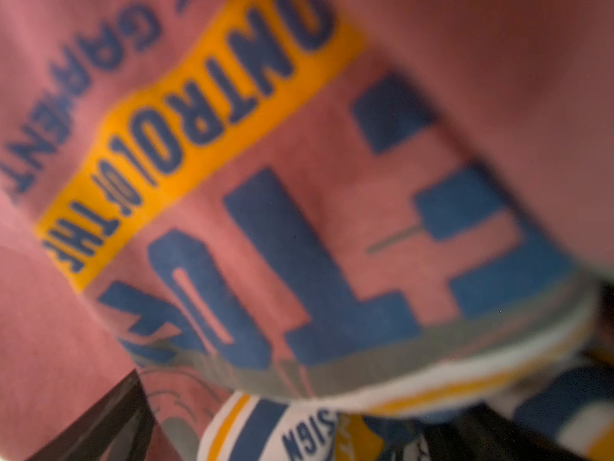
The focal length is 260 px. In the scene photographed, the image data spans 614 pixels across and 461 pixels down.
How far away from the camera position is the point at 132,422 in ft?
0.256

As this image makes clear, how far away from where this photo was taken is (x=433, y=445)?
8.4 centimetres

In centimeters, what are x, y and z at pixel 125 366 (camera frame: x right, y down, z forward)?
(-8.0, 5.6, 10.7)

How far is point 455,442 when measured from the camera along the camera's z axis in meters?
0.074

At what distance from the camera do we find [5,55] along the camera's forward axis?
0.048 m

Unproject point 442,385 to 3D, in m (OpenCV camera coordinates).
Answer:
(0.031, 0.033, 0.063)

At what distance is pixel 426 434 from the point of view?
0.283 feet

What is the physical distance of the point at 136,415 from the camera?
0.258 feet

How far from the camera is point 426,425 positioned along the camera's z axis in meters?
0.084

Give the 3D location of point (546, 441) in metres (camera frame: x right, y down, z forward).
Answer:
(0.051, 0.043, 0.061)

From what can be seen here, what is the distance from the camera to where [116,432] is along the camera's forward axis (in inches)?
2.79

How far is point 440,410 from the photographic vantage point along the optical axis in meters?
0.068
